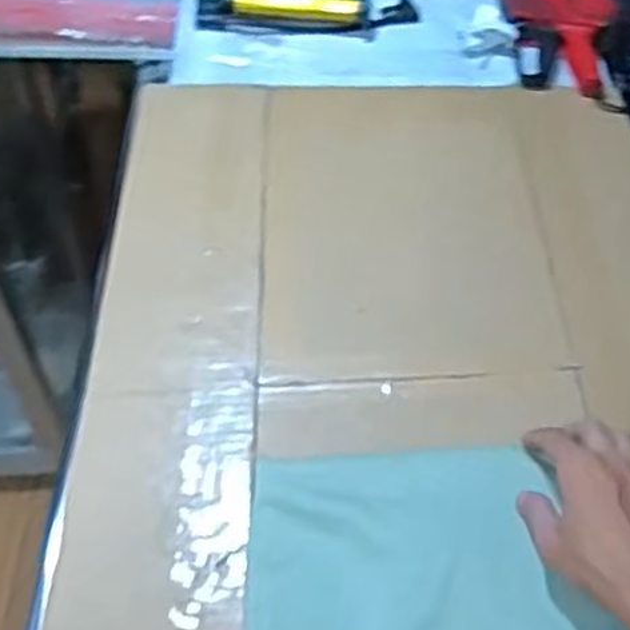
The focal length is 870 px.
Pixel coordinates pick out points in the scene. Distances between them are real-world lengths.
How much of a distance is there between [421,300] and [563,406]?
158mm

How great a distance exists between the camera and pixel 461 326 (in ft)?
2.398

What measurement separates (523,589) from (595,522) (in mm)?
83

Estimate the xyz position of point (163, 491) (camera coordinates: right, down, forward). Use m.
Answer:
(-0.102, 0.120, 0.648)

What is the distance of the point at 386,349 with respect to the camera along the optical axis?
0.719m

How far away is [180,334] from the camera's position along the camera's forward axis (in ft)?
2.361

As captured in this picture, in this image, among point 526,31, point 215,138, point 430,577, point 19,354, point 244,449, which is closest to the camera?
point 430,577

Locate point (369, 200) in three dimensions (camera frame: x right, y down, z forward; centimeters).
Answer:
(5.2, -10.9, 81.5)

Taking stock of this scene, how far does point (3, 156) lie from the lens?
148.3 centimetres

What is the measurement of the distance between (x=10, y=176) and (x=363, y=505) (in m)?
1.086

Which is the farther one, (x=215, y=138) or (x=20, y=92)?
(x=20, y=92)

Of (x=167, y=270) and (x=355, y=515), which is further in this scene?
(x=167, y=270)

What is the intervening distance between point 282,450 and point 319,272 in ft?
0.569

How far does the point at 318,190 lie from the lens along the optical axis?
817 millimetres

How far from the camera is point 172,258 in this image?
762 mm

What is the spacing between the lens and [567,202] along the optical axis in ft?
2.608

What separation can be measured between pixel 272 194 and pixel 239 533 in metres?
0.316

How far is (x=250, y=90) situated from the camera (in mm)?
878

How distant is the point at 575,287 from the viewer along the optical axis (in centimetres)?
73.5

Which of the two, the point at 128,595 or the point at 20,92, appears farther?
the point at 20,92

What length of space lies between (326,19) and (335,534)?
0.590m

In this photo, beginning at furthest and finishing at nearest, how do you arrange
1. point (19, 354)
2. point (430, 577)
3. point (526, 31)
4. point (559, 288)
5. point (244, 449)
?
1. point (19, 354)
2. point (526, 31)
3. point (559, 288)
4. point (244, 449)
5. point (430, 577)

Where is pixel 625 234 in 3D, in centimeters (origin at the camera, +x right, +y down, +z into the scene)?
(28.4, -7.3, 76.1)
